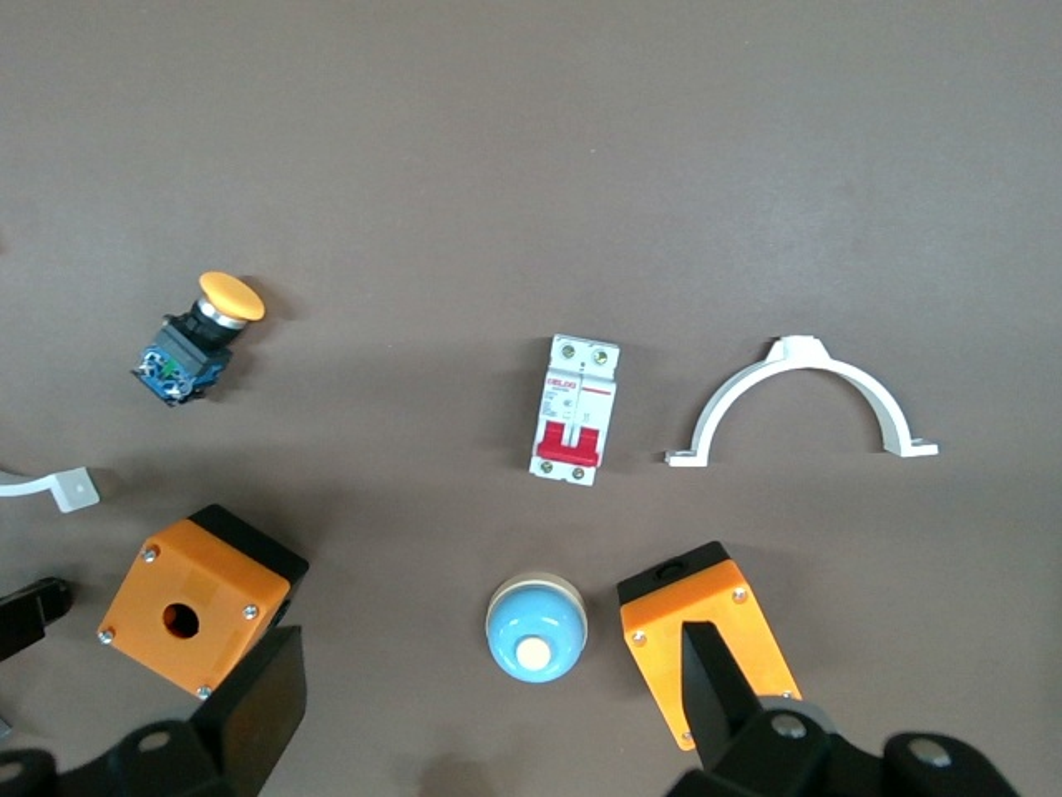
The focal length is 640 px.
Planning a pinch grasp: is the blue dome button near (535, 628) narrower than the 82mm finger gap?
yes
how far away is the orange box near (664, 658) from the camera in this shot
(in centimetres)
around 34.4cm
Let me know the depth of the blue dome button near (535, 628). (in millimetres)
around 371mm
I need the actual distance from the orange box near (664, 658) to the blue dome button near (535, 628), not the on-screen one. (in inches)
around 3.0in
